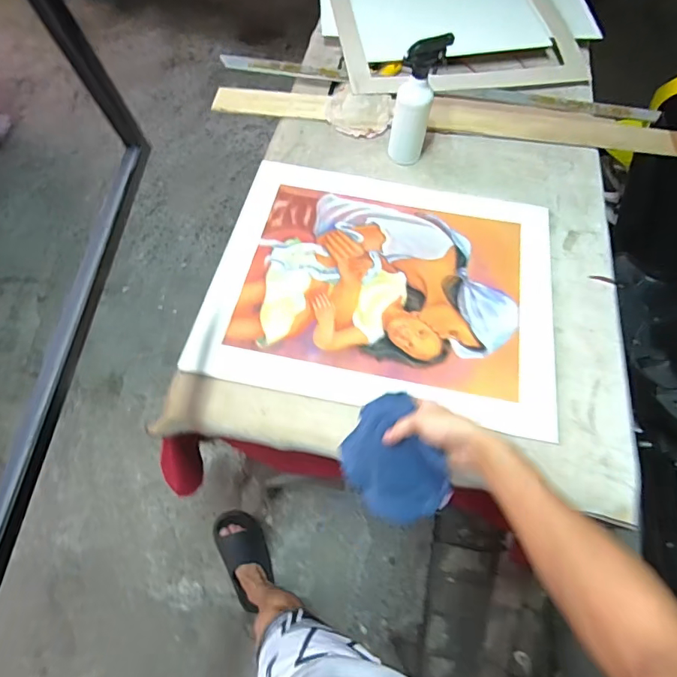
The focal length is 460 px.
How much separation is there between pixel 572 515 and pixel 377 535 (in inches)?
40.09

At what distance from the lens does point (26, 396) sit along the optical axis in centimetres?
155.6

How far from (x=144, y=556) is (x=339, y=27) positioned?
1482mm

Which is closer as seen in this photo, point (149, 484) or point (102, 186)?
point (149, 484)

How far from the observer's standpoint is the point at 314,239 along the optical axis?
0.864 meters

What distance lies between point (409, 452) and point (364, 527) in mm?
915

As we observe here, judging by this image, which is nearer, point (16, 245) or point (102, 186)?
point (16, 245)

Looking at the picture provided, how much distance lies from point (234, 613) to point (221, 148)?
1869mm

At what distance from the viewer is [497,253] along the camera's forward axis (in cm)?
86.8

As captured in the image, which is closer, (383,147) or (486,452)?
(486,452)

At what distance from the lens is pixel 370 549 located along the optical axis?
4.276 ft

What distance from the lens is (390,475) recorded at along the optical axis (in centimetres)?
53.1

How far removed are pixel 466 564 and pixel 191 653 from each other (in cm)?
76.7

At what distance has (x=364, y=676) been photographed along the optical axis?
0.476m

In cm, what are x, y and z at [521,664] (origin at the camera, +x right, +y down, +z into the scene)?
(45.1, 80.6, 112.6)

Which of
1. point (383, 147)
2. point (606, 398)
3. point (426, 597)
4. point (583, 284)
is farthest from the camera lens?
point (426, 597)

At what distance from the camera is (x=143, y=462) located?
143.3 cm

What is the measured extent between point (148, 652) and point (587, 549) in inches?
47.95

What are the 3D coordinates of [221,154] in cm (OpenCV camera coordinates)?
(-54.1, -84.9, 210.1)

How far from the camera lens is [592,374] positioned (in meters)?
0.728

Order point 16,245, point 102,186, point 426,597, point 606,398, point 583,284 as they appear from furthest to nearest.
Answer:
point 102,186 > point 16,245 > point 426,597 > point 583,284 > point 606,398

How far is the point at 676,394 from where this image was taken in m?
1.025

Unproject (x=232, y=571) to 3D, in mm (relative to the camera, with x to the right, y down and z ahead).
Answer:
(-275, 602, 1179)
